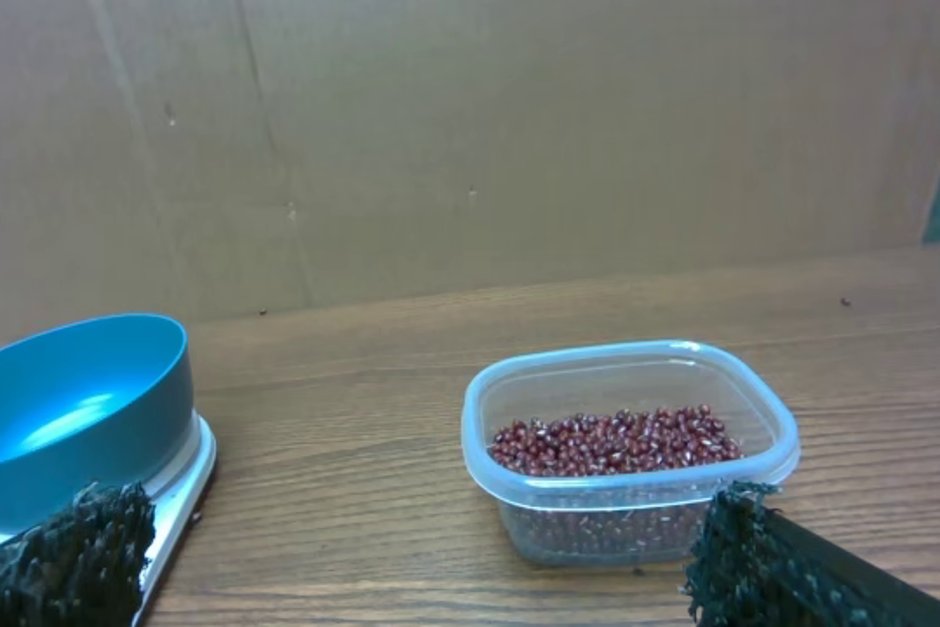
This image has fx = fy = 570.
Which way, left or right, should the white kitchen scale at (174, 488) be pushed, as seen from the camera, to bring it to the middle of the picture? Answer: Right
If I pad the canvas so the white kitchen scale at (174, 488) ends up centred, which side needs no padding, right or left? Answer: Right
If this photo were rotated 180 degrees, would the blue bowl at (61, 415) end up right of centre? Answer: Yes
